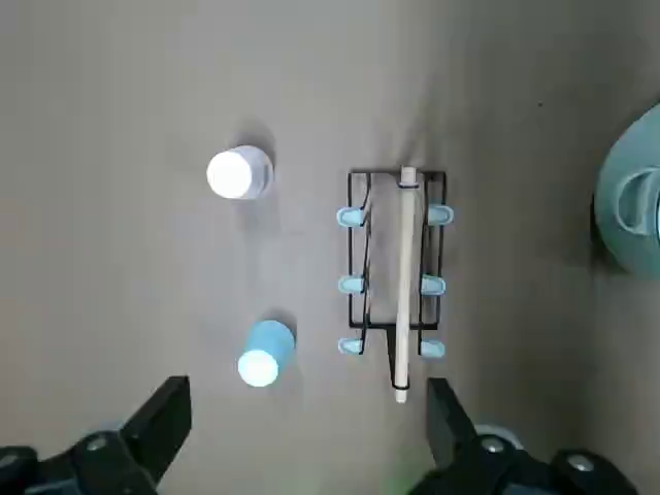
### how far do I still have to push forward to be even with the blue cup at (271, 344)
39.0 centimeters.

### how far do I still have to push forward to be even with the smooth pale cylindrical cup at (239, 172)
34.3 centimeters.

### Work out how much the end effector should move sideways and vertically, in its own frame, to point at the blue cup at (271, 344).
Left by 8.3 centimeters / down by 12.8 centimeters.

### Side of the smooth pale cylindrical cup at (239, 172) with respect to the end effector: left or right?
Left.

